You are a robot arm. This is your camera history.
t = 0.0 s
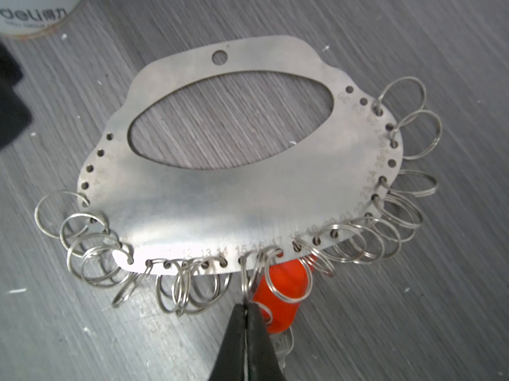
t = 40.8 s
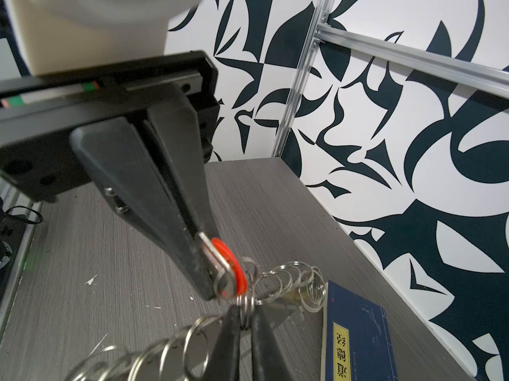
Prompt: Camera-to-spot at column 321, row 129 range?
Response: 70.8cm.

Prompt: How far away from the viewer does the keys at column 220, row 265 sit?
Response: 8.0cm.

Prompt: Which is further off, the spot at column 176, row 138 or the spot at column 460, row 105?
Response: The spot at column 460, row 105.

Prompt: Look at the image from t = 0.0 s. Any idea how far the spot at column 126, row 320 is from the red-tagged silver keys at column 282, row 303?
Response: 8.1cm.

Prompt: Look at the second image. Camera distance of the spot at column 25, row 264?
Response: 36.0cm.

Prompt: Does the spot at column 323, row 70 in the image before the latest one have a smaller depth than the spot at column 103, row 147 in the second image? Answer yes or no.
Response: No.

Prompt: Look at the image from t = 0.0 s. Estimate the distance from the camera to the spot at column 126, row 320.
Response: 10.8cm.

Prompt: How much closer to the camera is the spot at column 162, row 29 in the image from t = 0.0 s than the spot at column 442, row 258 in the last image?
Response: 33.6cm.

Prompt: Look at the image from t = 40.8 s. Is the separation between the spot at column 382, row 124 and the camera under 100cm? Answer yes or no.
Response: Yes.

